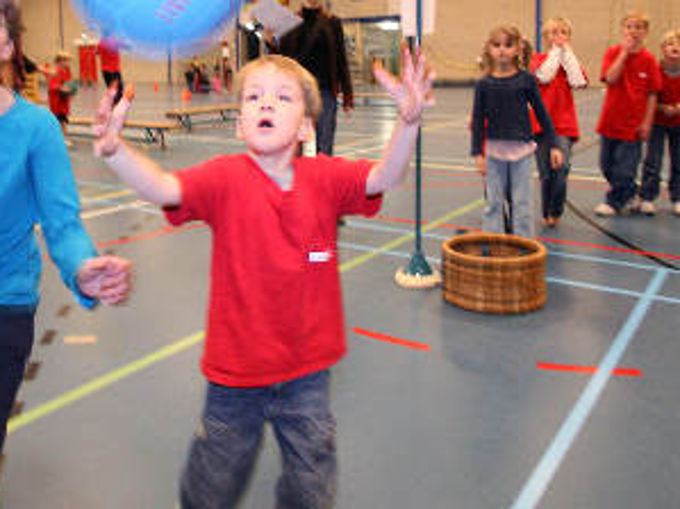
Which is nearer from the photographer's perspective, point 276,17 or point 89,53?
point 276,17

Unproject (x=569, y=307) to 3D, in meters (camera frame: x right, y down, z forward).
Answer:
(1.32, 0.29, 4.68)

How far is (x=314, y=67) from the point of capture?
19.9ft

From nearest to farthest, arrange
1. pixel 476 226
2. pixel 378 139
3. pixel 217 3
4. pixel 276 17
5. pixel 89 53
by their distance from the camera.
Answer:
1. pixel 217 3
2. pixel 276 17
3. pixel 476 226
4. pixel 378 139
5. pixel 89 53

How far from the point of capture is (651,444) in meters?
3.15

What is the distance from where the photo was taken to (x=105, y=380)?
11.3 ft

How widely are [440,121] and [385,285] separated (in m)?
10.6

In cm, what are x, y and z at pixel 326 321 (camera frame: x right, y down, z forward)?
(-5, 18, 207)

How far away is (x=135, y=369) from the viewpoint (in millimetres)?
3583

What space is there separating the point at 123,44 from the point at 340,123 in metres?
12.8

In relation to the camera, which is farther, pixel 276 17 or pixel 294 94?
pixel 276 17

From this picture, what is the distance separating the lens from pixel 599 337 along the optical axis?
166 inches

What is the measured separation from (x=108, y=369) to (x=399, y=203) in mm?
4480

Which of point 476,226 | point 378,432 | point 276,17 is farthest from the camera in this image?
point 476,226

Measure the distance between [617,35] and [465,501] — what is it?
21.2 m

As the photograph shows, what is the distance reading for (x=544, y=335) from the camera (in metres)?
4.24

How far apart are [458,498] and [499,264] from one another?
6.37ft

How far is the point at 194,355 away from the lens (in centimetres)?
379

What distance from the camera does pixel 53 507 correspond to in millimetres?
2516

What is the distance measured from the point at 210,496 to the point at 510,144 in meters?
3.92

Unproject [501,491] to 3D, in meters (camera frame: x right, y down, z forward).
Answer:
(0.53, 0.80, 2.77)

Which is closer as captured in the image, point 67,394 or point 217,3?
point 217,3

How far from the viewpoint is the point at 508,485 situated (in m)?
2.81
